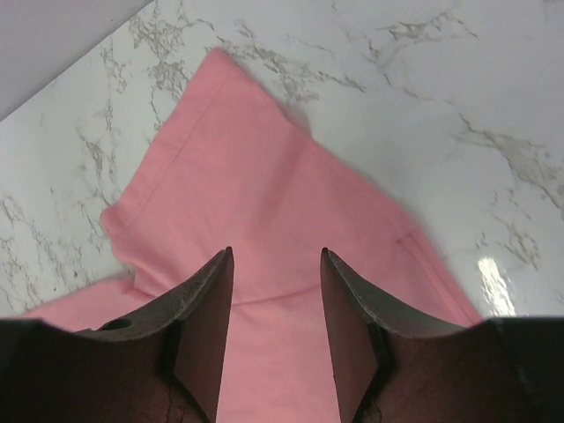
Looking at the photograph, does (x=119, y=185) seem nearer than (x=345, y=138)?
No

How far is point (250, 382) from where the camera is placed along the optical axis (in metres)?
0.242

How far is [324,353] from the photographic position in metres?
0.215

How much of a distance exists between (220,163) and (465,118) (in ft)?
0.498

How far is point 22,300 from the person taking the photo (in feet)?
1.158

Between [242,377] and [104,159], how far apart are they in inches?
8.17

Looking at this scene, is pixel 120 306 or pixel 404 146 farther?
pixel 120 306

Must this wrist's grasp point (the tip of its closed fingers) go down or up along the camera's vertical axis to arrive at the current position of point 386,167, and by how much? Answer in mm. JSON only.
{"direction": "up", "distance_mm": 46}

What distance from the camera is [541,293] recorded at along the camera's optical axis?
0.550 ft

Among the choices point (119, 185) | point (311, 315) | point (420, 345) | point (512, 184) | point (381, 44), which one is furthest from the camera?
point (119, 185)

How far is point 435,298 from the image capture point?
188 millimetres

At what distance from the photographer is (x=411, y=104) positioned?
18.7cm

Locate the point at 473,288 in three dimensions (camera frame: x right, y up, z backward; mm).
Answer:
(102, -40, -180)

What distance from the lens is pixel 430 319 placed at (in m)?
0.078

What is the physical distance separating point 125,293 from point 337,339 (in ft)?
0.758

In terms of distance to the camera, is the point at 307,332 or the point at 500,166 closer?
the point at 500,166

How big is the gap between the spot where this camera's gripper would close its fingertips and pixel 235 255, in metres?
0.096

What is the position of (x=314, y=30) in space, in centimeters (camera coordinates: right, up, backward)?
(2.0, 11.0, -20.6)

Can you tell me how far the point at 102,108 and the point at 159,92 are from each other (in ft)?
0.209

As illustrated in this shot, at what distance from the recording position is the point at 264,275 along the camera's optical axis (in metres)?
0.231

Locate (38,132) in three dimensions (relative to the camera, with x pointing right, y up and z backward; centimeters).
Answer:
(-23.0, 7.6, -32.3)

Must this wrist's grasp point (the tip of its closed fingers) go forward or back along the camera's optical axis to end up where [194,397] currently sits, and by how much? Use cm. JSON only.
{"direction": "back", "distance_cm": 6.5}

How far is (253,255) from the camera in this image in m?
0.234

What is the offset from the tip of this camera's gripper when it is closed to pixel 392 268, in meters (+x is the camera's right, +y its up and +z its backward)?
(0.066, -0.011, -0.047)

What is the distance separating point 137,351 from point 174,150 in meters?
0.222

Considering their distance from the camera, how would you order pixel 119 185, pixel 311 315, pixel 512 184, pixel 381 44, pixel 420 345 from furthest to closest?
1. pixel 119 185
2. pixel 311 315
3. pixel 381 44
4. pixel 512 184
5. pixel 420 345

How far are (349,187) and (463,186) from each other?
6.0 cm
